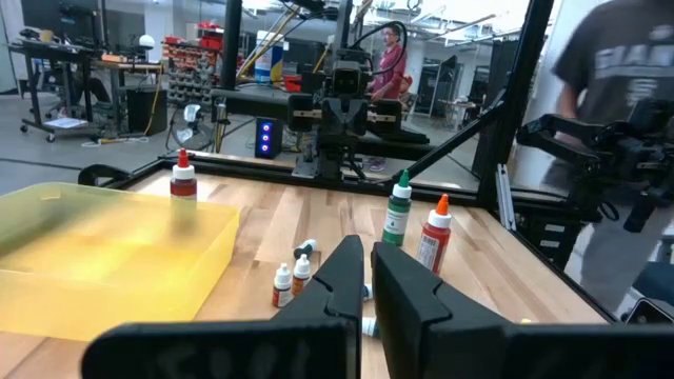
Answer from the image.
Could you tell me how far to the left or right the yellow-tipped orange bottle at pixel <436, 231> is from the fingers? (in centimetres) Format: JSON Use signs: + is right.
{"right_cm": 9.1}

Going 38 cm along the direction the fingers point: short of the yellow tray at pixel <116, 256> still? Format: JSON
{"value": false}

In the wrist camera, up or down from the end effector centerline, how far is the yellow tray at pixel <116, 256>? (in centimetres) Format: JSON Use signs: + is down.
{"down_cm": 12.2}

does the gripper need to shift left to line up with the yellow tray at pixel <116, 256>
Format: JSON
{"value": true}

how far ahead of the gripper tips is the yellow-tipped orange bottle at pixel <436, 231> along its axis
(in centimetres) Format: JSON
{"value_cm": 23.0}

